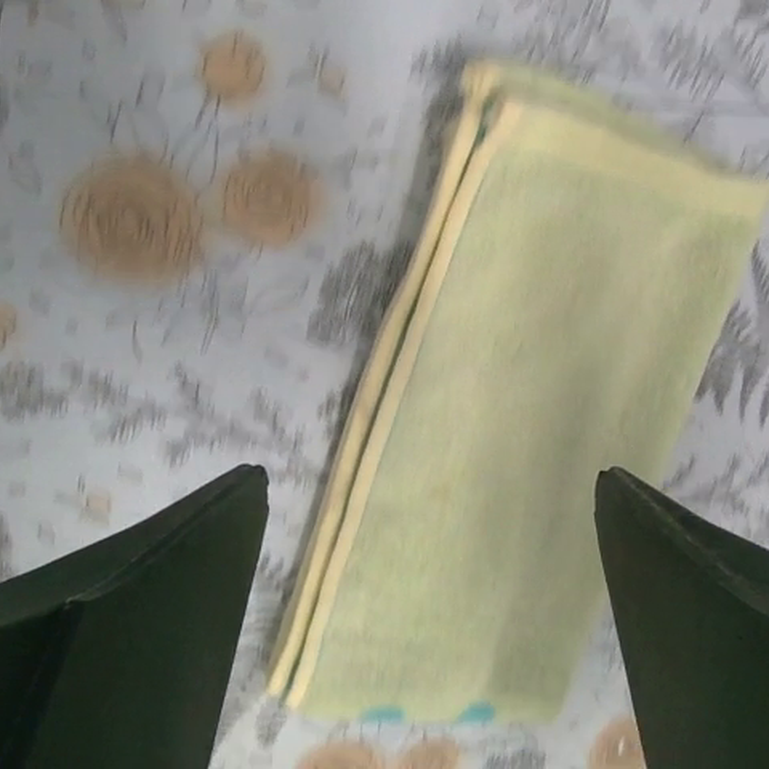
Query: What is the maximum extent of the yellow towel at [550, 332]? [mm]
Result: Approximately 259 millimeters
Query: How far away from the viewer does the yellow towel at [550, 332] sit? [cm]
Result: Approximately 26.3 centimeters
